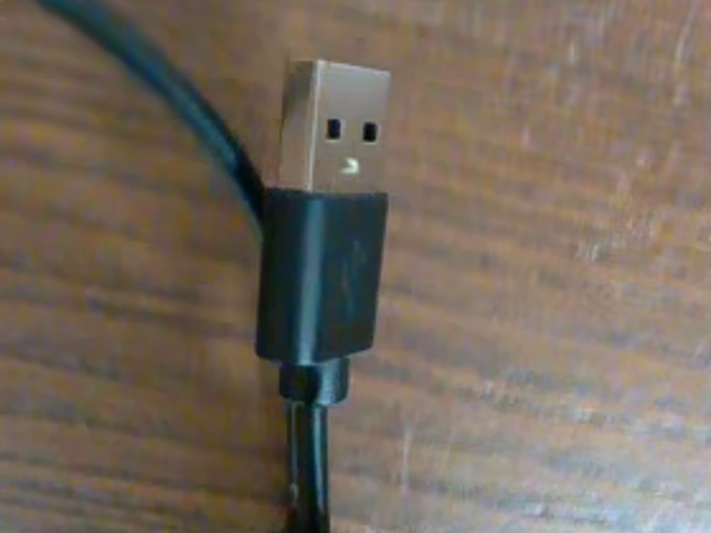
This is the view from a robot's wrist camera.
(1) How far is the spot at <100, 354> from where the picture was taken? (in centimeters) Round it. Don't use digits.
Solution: ten centimetres
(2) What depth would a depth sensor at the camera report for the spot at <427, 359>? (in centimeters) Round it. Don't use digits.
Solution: eleven centimetres
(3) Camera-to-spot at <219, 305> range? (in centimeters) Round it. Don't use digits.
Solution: ten centimetres
